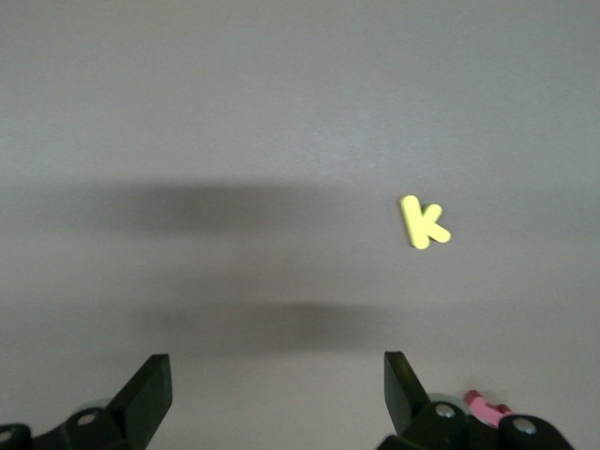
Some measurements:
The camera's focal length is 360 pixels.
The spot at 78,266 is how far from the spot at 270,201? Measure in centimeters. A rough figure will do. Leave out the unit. 12
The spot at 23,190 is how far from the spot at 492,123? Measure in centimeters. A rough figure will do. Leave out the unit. 28
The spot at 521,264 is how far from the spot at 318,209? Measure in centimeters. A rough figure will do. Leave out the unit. 13
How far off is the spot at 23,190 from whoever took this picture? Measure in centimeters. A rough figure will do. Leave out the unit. 21
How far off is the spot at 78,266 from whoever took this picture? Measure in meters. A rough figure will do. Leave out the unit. 0.22
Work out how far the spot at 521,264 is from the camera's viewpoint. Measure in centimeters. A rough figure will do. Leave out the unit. 23
